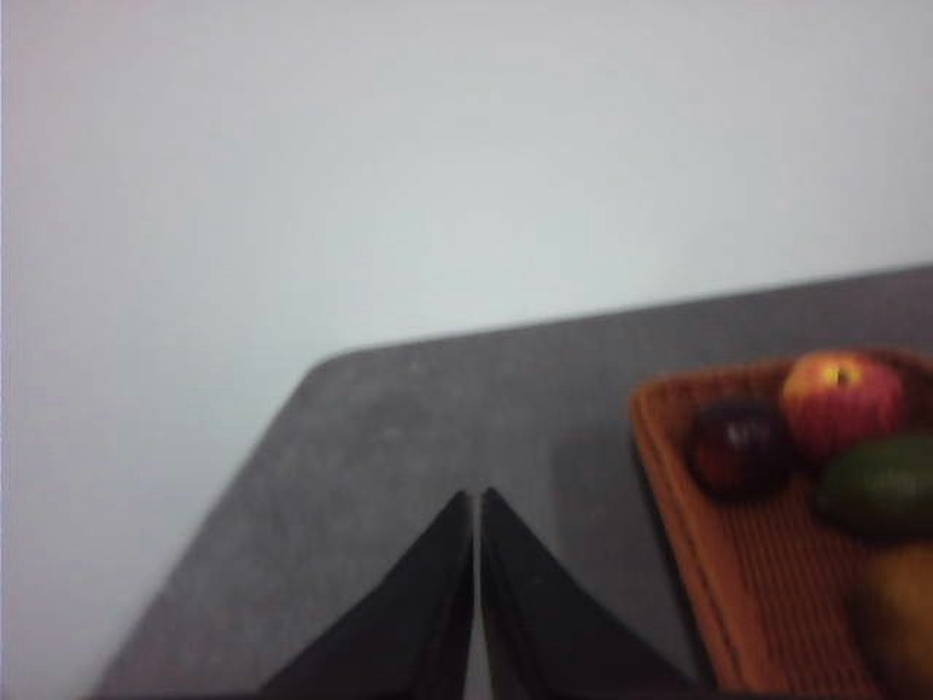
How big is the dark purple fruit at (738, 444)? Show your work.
Actual size ≈ 5.9 cm
Opposite edges: (729, 397), (748, 496)
Size in pixels = √((748 - 729)² + (496 - 397)²) = 101 px
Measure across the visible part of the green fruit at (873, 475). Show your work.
Actual size ≈ 4.9 cm
Opposite edges: (873, 442), (873, 535)
Size in pixels = 535 - 442 = 93 px
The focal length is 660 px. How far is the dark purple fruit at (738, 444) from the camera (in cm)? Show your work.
Distance = focal length × actual size / size in pixels = 660 × 5.9 / 101 = 38.6 cm
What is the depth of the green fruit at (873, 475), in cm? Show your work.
Distance = focal length × actual size / size in pixels = 660 × 4.9 / 93 = 34.8 cm
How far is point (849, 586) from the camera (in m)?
0.339
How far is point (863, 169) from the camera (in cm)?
69.0
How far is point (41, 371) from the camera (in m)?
0.785
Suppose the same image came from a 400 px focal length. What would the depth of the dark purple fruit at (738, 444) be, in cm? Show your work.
Distance = focal length × actual size / size in pixels = 400 × 5.9 / 101 = 23.4 cm
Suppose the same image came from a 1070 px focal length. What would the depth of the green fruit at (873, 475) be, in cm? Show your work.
Distance = focal length × actual size / size in pixels = 1070 × 4.9 / 93 = 56.4 cm
